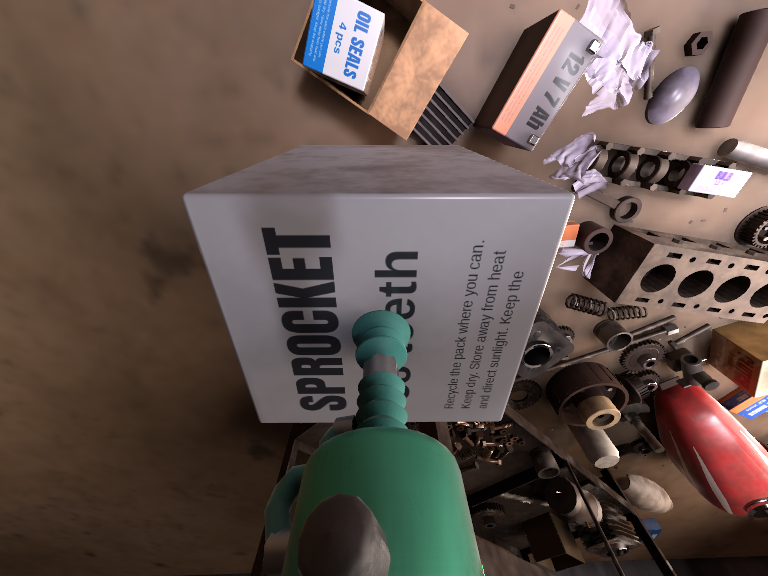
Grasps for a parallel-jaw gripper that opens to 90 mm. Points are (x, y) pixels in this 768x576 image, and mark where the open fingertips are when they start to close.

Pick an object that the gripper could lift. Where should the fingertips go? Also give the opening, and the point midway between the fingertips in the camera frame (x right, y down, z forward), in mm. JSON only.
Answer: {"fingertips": [[682, 60], [708, 27]], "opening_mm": 42, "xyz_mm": [457, -357, 429]}

